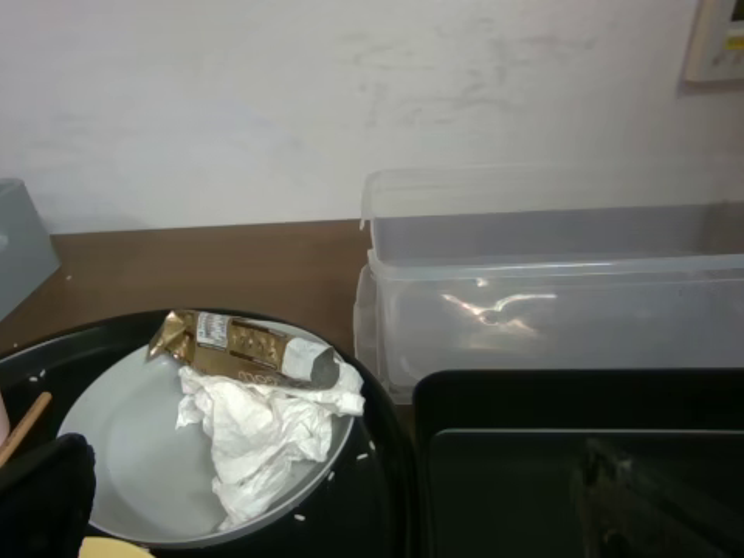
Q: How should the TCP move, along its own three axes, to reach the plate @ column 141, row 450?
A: Left by 0.121 m, down by 0.161 m, forward by 0.171 m.
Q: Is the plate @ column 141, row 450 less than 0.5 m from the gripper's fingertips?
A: Yes.
